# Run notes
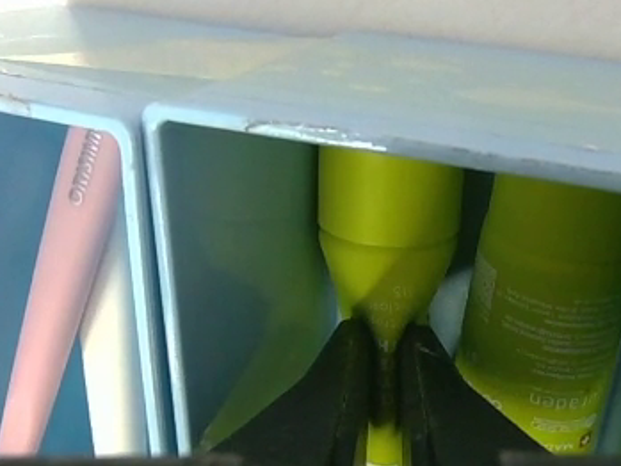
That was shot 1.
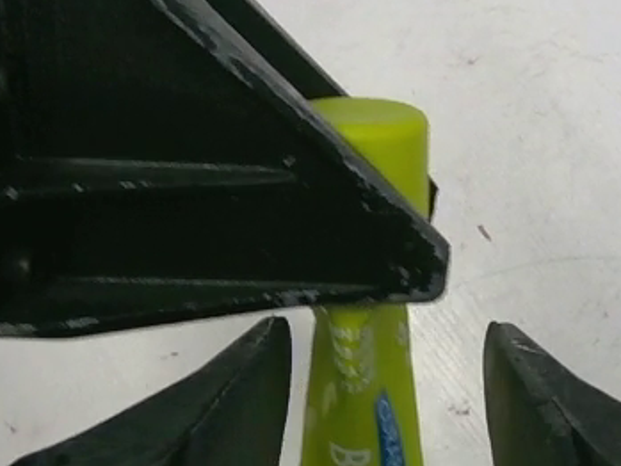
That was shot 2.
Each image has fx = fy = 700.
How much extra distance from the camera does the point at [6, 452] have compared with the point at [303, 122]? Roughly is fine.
About 13 inches

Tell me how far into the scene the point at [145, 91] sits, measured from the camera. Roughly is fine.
About 4 inches

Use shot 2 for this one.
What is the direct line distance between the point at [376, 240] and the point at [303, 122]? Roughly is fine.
About 1 inch

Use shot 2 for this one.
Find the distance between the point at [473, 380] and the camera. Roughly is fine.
About 16 inches

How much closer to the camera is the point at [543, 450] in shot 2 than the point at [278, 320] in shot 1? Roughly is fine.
2 inches

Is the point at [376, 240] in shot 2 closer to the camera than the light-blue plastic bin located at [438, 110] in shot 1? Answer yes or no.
No

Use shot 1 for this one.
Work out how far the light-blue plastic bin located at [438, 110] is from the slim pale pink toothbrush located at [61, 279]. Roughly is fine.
About 4 inches

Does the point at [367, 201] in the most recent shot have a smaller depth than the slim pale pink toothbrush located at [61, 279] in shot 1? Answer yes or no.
Yes

